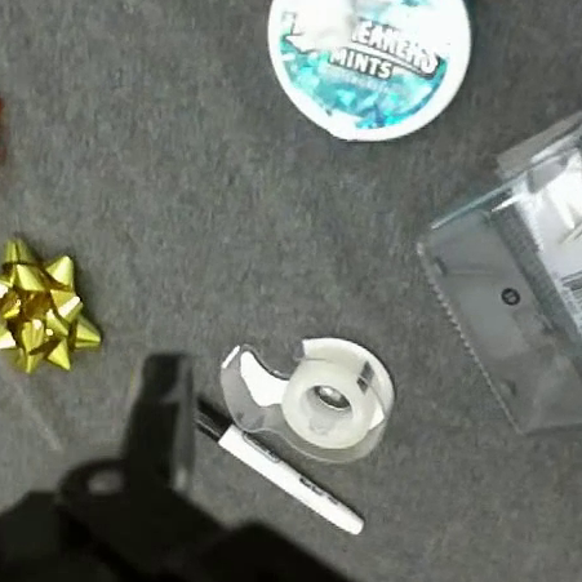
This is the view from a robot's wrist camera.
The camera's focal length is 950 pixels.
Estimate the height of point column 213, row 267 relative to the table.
Approximately 0.0 cm

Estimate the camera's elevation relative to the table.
Approximately 36.6 cm

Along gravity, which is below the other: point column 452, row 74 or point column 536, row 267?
Point column 452, row 74

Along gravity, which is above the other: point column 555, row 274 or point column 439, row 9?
Point column 555, row 274

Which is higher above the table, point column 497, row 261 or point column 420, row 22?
Point column 497, row 261

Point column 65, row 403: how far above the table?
Approximately 0.0 cm

